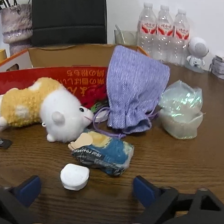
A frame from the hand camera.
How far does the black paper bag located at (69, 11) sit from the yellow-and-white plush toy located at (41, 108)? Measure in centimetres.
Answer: They're about 42.3 cm apart.
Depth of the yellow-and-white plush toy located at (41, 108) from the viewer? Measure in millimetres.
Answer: The depth is 220 mm.
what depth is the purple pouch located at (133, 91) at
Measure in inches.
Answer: The depth is 8.1 in.
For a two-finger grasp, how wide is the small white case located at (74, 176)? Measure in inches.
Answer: 1.1 in, roughly.
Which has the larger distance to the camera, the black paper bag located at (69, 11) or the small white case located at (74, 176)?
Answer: It would be the black paper bag.
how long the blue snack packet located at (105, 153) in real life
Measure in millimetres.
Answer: I'd put the blue snack packet located at (105, 153) at 67 mm.
